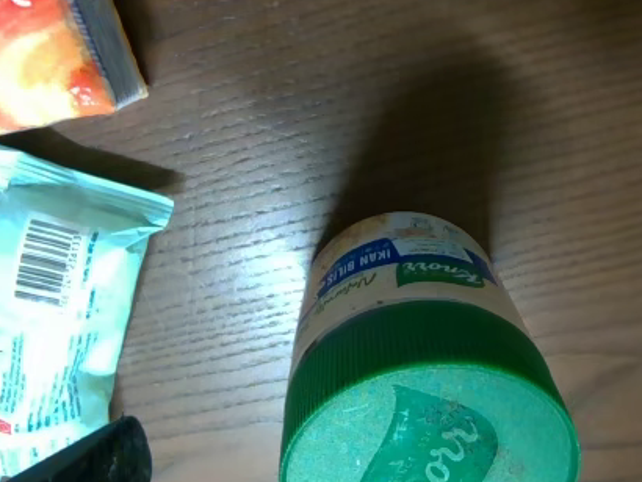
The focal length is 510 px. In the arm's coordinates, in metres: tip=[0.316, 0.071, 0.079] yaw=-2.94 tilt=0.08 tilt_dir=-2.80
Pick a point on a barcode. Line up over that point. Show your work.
Barcode: at (49, 249)
Spot straight below the gripper: (390, 426)
Error right in the image ≈ -0.092 m
Error up in the image ≈ 0.017 m
Image right, in the arm's axes = (cos(yaw), sin(yaw)) = (cos(-2.94), sin(-2.94)) = (-0.980, -0.200)
Image up, in the arm's axes = (-sin(yaw), cos(yaw)) = (0.200, -0.980)
Move = error right * image right + error up * image up = -0.092 * (-0.980, -0.200) + 0.017 * (0.200, -0.980) = (0.094, 0.002) m
Target = tip + move = (0.316, 0.071) + (0.094, 0.002) = (0.410, 0.073) m
Distance to move = sqrt(0.094^2 + 0.002^2) = 0.094 m
Lined up before moving (within 0.02 m)? 0.094 >= 0.02, so no
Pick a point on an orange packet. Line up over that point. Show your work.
Orange packet: at (14, 53)
Spot straight below the gripper: (390, 426)
Error right in the image ≈ -0.083 m
Error up in the image ≈ 0.068 m
Image right, in the arm's axes = (cos(yaw), sin(yaw)) = (cos(-2.94), sin(-2.94)) = (-0.980, -0.200)
Image up, in the arm's axes = (-sin(yaw), cos(yaw)) = (0.200, -0.980)
Move = error right * image right + error up * image up = -0.083 * (-0.980, -0.200) + 0.068 * (0.200, -0.980) = (0.095, -0.050) m
Target = tip + move = (0.316, 0.071) + (0.095, -0.050) = (0.411, 0.021) m
Distance to move = sqrt(0.095^2 + (-0.050)^2) = 0.107 m
Lined up before moving (within 0.02 m)? 0.107 >= 0.02, so no
